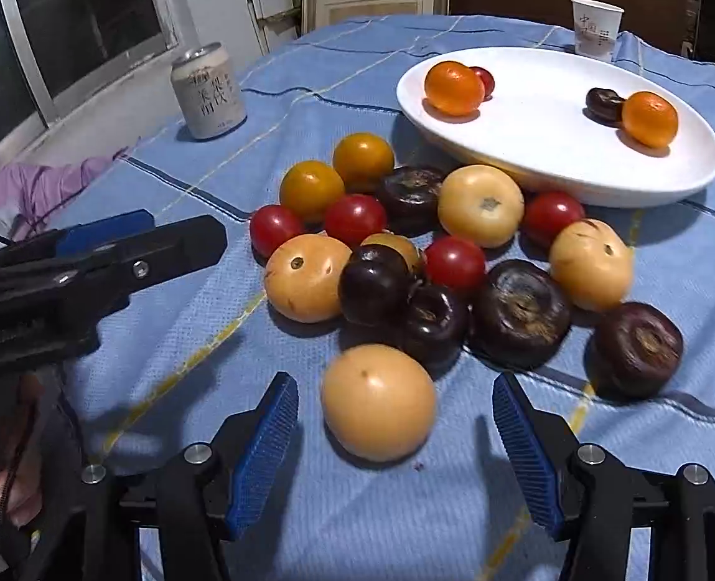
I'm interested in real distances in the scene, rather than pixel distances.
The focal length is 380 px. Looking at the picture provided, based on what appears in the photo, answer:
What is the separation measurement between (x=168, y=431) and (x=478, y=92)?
0.287 meters

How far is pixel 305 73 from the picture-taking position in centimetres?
41.6

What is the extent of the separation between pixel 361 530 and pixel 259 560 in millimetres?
40

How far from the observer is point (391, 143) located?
273mm

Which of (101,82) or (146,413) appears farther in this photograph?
(101,82)

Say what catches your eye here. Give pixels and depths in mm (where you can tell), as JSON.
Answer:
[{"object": "small red tomato", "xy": [485, 79], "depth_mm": 266}, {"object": "dark fruit", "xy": [603, 105], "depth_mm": 233}, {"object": "white oval plate", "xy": [675, 180]}, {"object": "pink cloth", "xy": [33, 192]}, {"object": "tan fruit", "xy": [378, 401], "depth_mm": 115}]

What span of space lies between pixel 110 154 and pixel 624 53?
1.387 metres

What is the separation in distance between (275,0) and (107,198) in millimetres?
1454

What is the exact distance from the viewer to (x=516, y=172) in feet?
0.567

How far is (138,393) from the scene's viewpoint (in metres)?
0.166

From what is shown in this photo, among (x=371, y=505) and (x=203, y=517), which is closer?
(x=203, y=517)

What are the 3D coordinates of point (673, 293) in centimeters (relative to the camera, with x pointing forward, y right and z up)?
(14.7, 16.0, -0.3)

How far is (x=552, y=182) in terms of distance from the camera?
0.165m

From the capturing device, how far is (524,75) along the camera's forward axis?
0.300 metres

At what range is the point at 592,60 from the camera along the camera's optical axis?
27.8 cm

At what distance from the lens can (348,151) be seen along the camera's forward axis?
21.8 centimetres

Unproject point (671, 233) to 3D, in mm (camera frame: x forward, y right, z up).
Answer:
(171, 187, 33)

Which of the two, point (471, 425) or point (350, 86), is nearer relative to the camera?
point (471, 425)
